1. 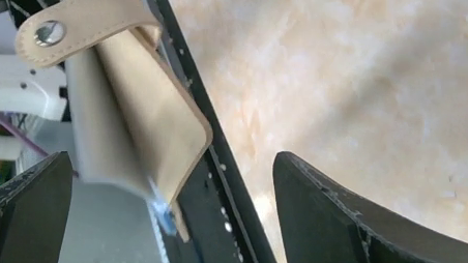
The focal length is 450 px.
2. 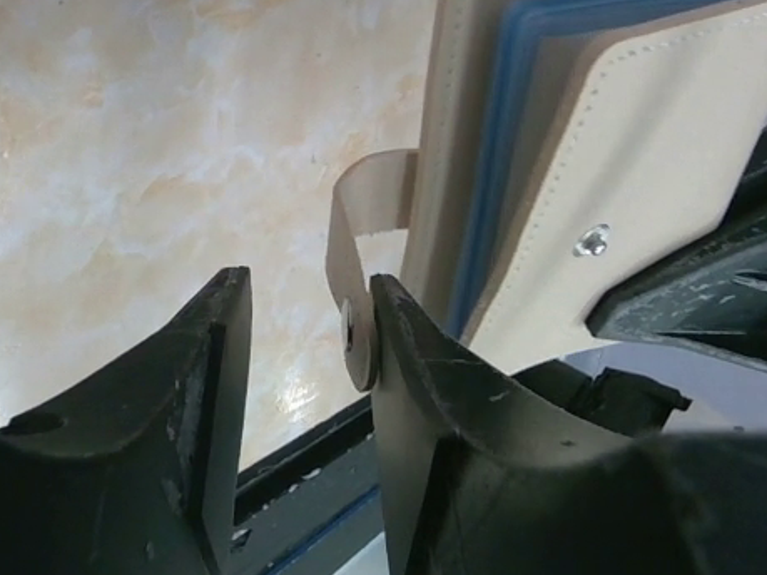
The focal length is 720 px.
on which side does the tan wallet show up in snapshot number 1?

left

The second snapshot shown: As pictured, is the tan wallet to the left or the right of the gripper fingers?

right

